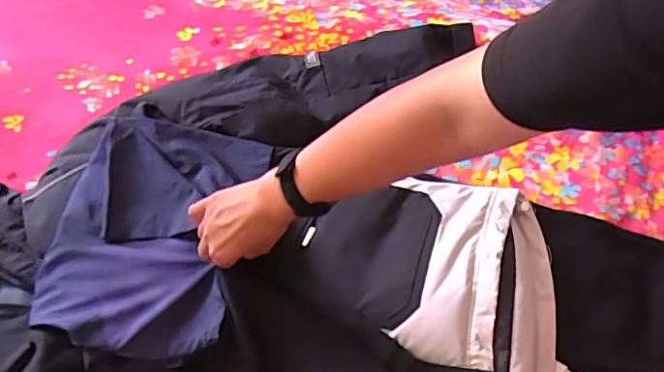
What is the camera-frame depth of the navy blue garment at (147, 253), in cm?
66.8
